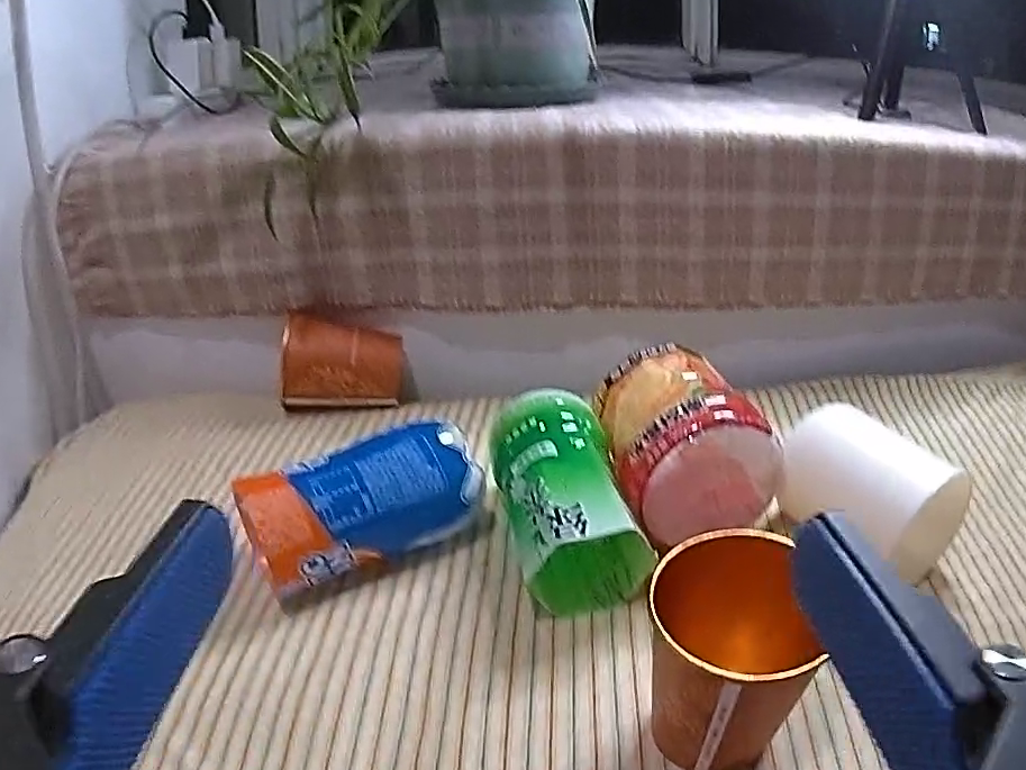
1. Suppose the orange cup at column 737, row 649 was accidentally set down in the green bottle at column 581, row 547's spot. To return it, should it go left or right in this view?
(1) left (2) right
2
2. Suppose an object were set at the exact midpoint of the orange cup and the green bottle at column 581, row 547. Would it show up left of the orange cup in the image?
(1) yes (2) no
1
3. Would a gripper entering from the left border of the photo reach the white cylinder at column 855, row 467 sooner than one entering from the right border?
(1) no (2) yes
1
